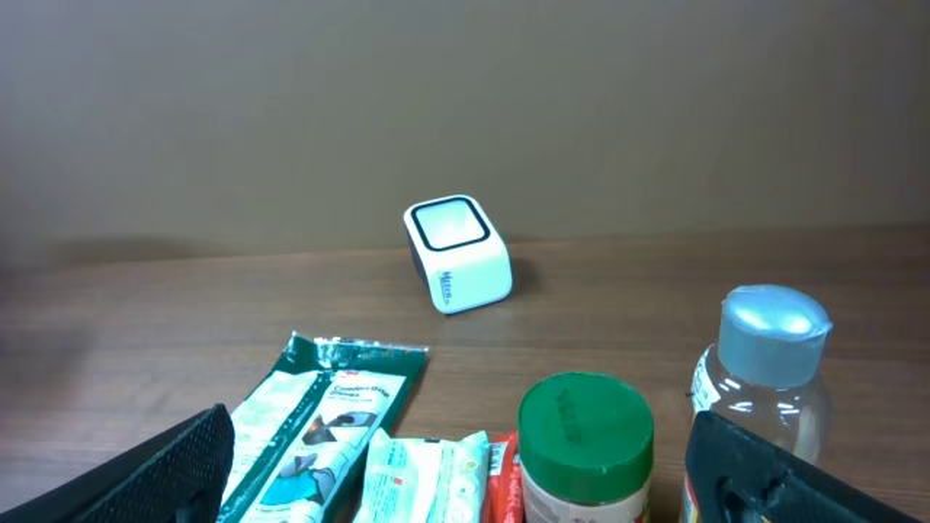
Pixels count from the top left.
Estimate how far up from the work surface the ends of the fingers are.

The tips are 19 cm up.

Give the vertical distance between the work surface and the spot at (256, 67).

Its height is 26 cm.

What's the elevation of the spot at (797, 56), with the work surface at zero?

It's 20 cm up.

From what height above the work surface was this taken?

The camera is at 26 cm.

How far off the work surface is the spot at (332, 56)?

Its height is 26 cm.

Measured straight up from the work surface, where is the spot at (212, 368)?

It's 0 cm up.

